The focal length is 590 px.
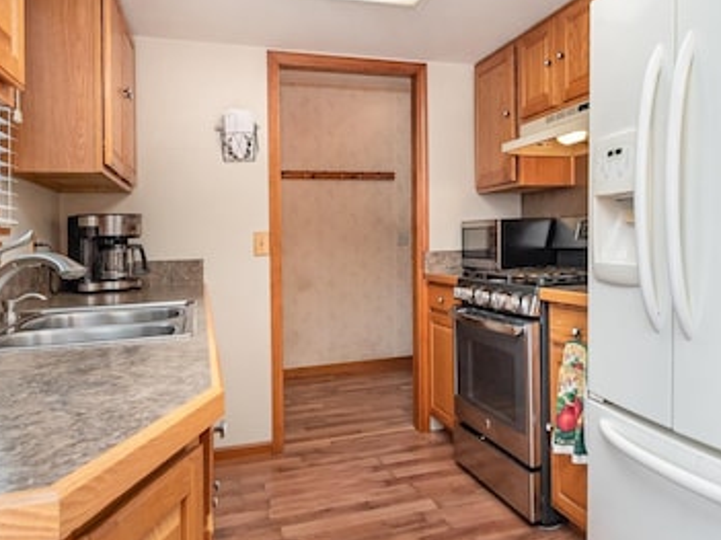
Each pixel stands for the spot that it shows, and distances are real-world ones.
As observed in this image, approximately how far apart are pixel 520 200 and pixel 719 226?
2.49 metres

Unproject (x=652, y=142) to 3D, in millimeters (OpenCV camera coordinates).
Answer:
(655, -285, 1240)

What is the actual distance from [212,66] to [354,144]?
1.91 metres

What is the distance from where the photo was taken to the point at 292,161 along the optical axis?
15.6 feet

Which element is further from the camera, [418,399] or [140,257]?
[418,399]

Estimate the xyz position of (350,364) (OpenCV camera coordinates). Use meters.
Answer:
(-0.05, 0.76, 4.92)

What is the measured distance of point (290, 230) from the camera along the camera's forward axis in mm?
4816

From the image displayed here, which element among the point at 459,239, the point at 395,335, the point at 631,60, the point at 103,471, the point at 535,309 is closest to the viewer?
the point at 103,471

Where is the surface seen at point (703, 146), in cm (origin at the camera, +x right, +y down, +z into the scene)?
(70, -25, 111)

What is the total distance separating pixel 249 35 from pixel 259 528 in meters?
2.20

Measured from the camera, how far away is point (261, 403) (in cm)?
316

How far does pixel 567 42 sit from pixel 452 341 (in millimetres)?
1529

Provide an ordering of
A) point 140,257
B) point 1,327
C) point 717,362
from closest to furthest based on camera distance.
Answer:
point 717,362
point 1,327
point 140,257

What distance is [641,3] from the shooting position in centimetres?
129

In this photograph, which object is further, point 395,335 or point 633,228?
point 395,335

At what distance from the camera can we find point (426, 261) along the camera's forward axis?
338 cm

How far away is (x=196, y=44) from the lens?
9.94 ft

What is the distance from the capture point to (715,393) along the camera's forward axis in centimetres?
112

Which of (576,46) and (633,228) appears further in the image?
(576,46)

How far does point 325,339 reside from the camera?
4.89 metres

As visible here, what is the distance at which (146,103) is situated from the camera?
301 cm

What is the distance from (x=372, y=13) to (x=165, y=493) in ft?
7.46

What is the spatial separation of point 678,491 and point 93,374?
120 centimetres
